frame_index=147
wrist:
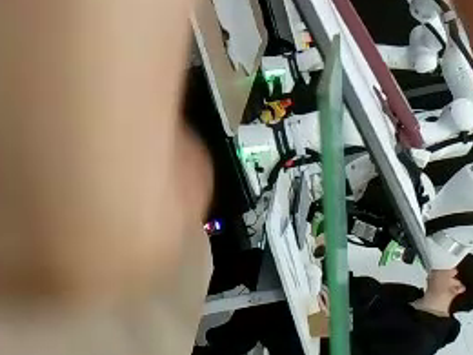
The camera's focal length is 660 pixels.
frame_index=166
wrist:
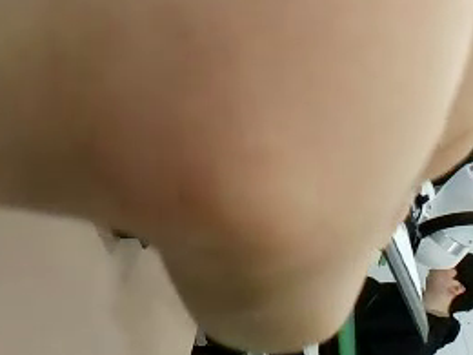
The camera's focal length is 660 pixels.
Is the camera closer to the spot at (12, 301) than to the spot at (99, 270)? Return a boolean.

true

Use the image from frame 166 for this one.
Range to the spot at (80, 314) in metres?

0.6

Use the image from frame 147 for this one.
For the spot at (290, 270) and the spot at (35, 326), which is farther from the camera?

spot at (290, 270)

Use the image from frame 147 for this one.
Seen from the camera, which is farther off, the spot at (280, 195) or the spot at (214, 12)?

spot at (280, 195)

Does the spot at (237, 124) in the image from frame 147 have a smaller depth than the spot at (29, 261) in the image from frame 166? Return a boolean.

false

